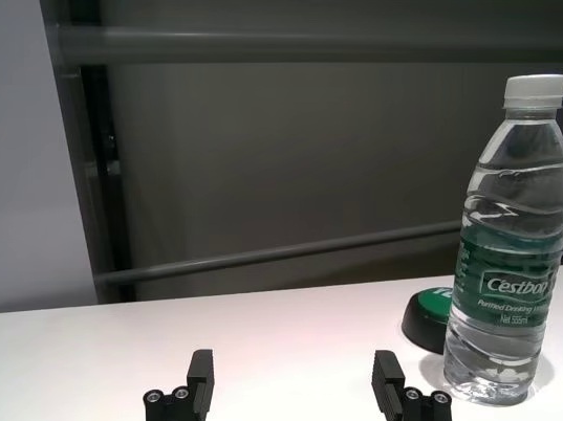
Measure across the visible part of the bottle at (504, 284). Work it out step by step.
True span ≈ 22.2 cm
Edges: (485, 402), (539, 76)
Apparent span = sqrt((539 - 485)^2 + (402 - 76)^2) = 330 px
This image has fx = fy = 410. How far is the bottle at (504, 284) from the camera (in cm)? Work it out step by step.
Distance = focal length * true span / apparent span = 410 * 22.2 / 330 = 27.6 cm
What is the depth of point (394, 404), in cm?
14.5
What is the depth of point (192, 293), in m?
0.93
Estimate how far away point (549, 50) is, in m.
0.77
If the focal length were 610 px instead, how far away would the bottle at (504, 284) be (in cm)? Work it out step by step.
Distance = focal length * true span / apparent span = 610 * 22.2 / 330 = 41.0 cm
